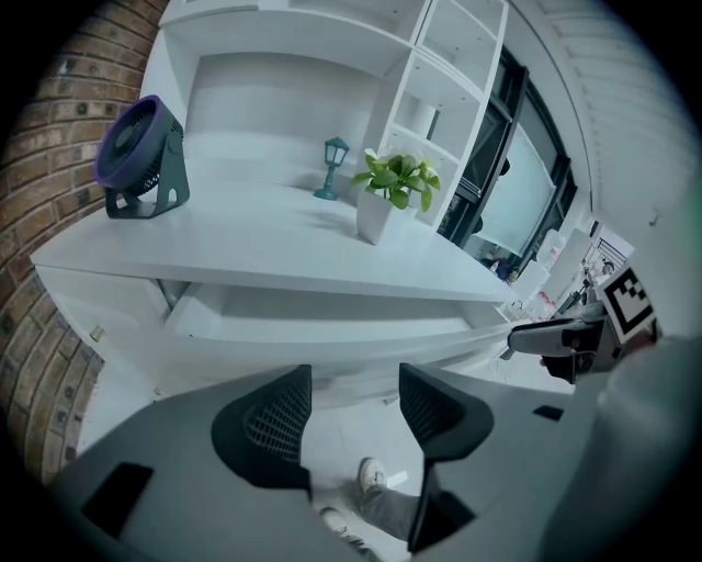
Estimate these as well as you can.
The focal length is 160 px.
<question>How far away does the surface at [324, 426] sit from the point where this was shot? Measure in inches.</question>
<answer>Roughly 22.9 inches</answer>
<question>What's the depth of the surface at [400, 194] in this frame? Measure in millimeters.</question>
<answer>Roughly 186 millimeters</answer>
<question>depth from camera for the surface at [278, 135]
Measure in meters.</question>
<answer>Roughly 0.479 meters</answer>
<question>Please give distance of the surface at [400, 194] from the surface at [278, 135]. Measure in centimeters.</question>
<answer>Roughly 64.8 centimeters</answer>
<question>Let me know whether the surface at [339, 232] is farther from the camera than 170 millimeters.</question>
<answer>Yes</answer>
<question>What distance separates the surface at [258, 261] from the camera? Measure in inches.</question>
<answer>Roughly 5.4 inches</answer>
